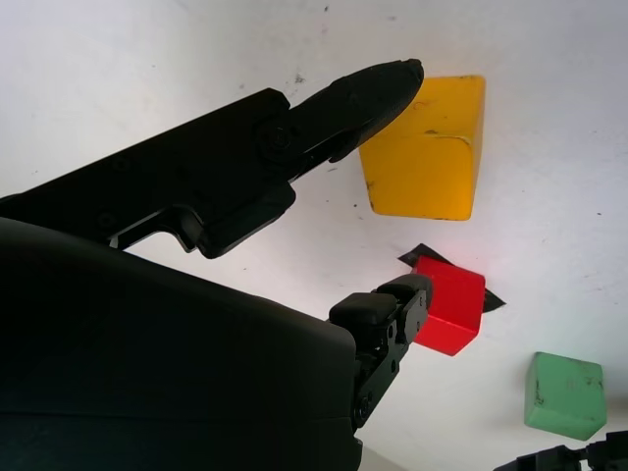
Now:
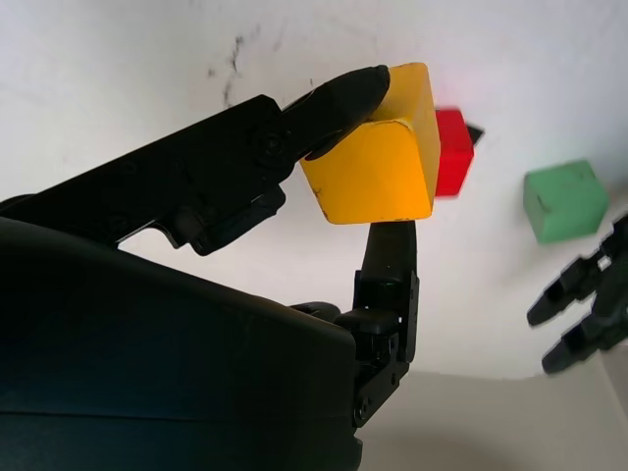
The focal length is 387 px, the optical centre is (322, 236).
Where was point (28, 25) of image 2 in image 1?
[136, 81]
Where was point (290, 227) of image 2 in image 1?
[299, 299]
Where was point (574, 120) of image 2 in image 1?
[597, 330]
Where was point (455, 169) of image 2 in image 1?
[456, 337]
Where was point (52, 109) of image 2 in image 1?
[131, 139]
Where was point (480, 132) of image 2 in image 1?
[501, 303]
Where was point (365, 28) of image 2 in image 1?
hidden
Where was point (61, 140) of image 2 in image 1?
hidden
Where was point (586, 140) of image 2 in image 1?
[605, 350]
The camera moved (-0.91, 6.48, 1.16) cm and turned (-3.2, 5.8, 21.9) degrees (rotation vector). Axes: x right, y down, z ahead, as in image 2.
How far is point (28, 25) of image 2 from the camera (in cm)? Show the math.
In image 1: (136, 81)
Lens distortion: small
Without the rotation = (136, 81) rotated by (3.2, -5.8, -21.9) degrees = (28, 141)
Disparity in y = 141 - 25 = 116 px
Pixels from centre = 141 - 236 = -95 px
Depth = (focal length * move down - pixels from centre * move ahead) / disparity = (387 * 6.48 - (-95) * 1.16) / 116 = (2507.76 - (-110.2)) / 116 = 2617.96 / 116 = 22.6 cm
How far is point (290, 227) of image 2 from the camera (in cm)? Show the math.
In image 1: (299, 299)
Lens distortion: small
Without the rotation = (299, 299) rotated by (3.2, -5.8, -21.9) degrees = (282, 289)
Disparity in y = 289 - 227 = 62 px
Pixels from centre = 289 - 236 = 53 px
Depth = (focal length * move down - pixels from centre * move ahead) / disparity = (387 * 6.48 - 53 * 1.16) / 62 = (2507.76 - 61.48) / 62 = 2446.28 / 62 = 39.5 cm
